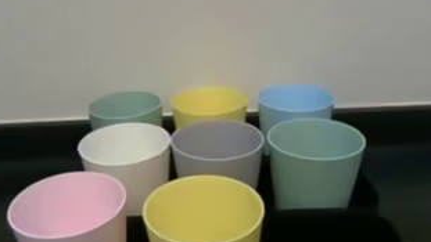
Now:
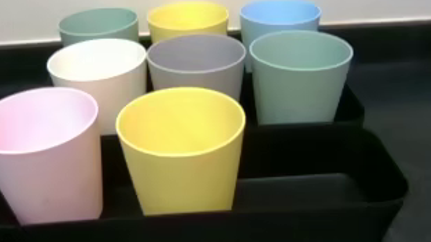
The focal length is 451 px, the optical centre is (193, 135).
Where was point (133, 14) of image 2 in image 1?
[157, 98]
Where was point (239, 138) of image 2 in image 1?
[258, 229]
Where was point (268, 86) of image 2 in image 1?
[285, 173]
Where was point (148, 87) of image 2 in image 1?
[172, 172]
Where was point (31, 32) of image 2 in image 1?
[60, 111]
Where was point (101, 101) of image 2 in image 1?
[128, 186]
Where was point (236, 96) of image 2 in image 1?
[254, 183]
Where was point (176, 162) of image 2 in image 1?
out of view
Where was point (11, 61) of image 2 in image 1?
[41, 138]
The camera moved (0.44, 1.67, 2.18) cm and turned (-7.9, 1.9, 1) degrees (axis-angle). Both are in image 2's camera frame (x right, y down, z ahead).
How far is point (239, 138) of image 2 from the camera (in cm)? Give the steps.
Match in image 1: (258, 229)
Lens distortion: small
Corrected for the turn = (258, 229) rotated by (7.9, -1.9, -1) degrees = (243, 164)
Parallax in y = 164 - 138 = 26 px
Pixels from centre = 164 - 135 = 29 px
Depth = (focal length × move down - pixels from centre × move ahead) / parallax = (451 × 1.67 - 29 × 2.18) / 26 = (753.17 - 63.22) / 26 = 689.95 / 26 = 26.5 cm
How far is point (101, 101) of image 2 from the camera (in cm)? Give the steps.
Match in image 1: (128, 186)
Lens distortion: small
Corrected for the turn = (128, 186) rotated by (7.9, -1.9, -1) degrees = (113, 125)
Parallax in y = 125 - 101 = 24 px
Pixels from centre = 125 - 135 = -10 px
Depth = (focal length × move down - pixels from centre × move ahead) / parallax = (451 × 1.67 - (-10) × 2.18) / 24 = (753.17 - (-21.8)) / 24 = 774.97 / 24 = 32.3 cm
